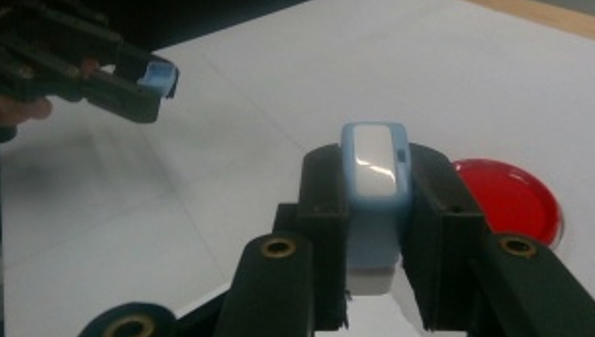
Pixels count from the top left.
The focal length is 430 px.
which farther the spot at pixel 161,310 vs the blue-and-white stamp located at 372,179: blue-and-white stamp located at 372,179
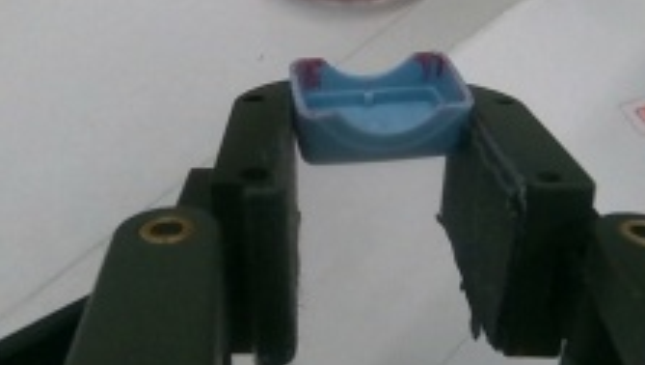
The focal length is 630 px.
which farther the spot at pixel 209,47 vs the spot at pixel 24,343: spot at pixel 209,47
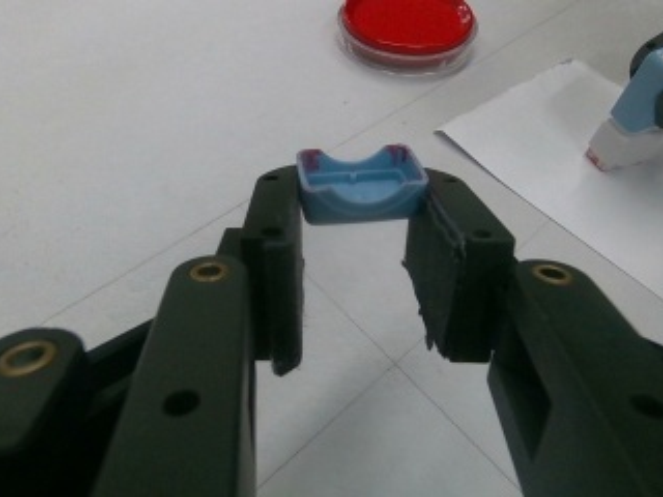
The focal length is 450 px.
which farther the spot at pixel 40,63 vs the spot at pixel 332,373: spot at pixel 40,63
